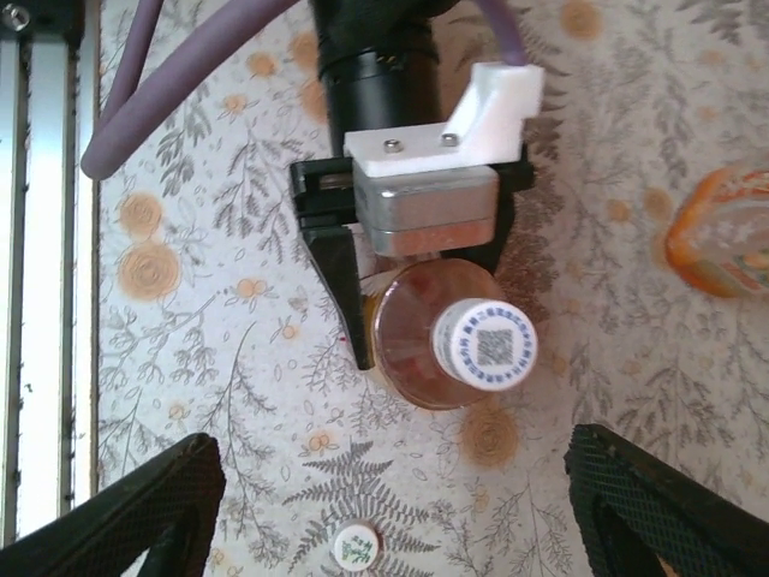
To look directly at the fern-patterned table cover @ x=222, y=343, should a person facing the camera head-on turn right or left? right
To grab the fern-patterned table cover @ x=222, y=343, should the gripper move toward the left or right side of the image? left
